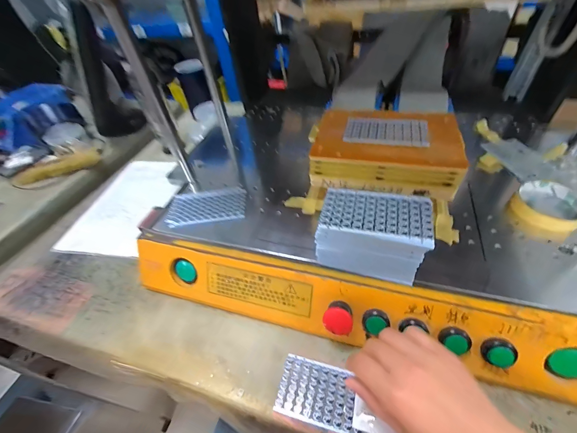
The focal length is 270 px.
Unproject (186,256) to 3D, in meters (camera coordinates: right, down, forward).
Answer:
(-0.156, 0.061, 0.409)

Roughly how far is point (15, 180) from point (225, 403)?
2.534 ft

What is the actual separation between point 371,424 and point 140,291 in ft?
1.241

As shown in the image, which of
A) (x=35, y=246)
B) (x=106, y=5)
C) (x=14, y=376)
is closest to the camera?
(x=106, y=5)

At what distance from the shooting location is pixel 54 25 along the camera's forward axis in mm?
1059

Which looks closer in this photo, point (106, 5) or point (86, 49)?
point (106, 5)

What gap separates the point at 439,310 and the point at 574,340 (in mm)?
124

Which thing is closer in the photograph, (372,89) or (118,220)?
(372,89)

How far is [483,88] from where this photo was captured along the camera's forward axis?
65.3 centimetres

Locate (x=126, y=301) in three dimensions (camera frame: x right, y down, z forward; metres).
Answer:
(-0.266, 0.141, 0.440)

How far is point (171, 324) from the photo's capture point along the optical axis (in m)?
0.402

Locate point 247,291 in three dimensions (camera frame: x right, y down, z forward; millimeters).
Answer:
(-58, 107, 378)

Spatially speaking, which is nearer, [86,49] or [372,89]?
[372,89]

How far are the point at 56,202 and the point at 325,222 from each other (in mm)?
728

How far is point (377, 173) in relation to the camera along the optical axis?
14.59 inches

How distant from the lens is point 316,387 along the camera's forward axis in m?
0.329

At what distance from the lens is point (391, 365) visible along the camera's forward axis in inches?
8.87

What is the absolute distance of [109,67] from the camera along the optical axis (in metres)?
0.721

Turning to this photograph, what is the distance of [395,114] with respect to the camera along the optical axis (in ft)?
1.411

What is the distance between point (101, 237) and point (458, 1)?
0.677 metres

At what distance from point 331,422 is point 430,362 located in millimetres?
160

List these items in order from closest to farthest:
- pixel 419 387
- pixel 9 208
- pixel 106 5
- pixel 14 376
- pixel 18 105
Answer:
pixel 419 387, pixel 106 5, pixel 14 376, pixel 9 208, pixel 18 105

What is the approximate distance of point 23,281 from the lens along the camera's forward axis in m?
0.476
